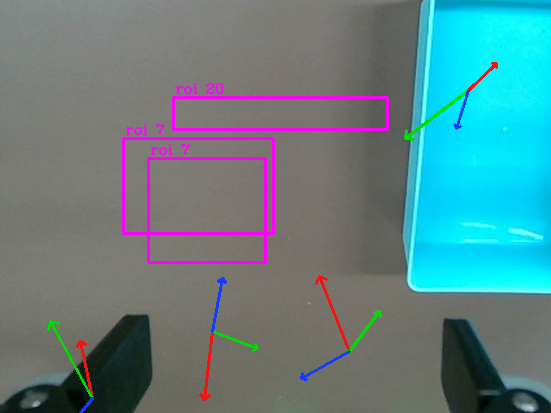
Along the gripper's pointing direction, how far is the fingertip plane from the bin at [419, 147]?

0.348 meters

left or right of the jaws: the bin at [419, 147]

Right

